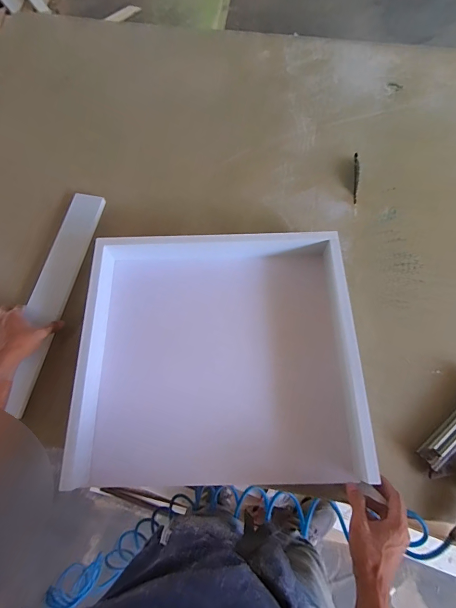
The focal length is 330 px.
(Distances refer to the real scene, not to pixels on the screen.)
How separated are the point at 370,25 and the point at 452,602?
286.0cm

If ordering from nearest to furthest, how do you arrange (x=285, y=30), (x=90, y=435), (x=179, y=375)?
(x=90, y=435) < (x=179, y=375) < (x=285, y=30)

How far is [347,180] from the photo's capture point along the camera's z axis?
2.593 feet

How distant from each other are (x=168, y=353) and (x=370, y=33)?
248.2 centimetres

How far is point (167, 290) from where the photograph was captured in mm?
674

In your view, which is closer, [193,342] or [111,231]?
[193,342]

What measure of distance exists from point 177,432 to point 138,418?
0.078 m

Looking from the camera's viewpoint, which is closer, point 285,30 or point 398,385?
point 398,385

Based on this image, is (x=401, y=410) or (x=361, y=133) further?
(x=361, y=133)

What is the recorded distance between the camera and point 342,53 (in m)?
0.913

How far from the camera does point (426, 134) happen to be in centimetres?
84.2

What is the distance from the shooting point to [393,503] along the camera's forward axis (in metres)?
0.532

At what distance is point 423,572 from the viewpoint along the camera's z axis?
117.2cm

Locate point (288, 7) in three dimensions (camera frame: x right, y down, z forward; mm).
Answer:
(394, -1942, 2045)

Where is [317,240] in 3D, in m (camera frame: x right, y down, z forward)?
(0.185, -0.132, 0.681)

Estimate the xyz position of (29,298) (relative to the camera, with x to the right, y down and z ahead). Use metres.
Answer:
(-0.410, -0.012, 0.687)

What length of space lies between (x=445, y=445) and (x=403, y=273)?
0.333m

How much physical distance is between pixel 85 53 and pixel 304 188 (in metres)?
0.797

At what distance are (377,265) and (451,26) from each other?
2.298 m

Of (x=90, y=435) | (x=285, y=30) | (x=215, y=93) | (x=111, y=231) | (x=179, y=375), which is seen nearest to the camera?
(x=90, y=435)

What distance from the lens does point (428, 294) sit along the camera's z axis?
0.707 m

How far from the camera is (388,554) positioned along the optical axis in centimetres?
48.2

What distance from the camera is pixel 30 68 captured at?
872mm
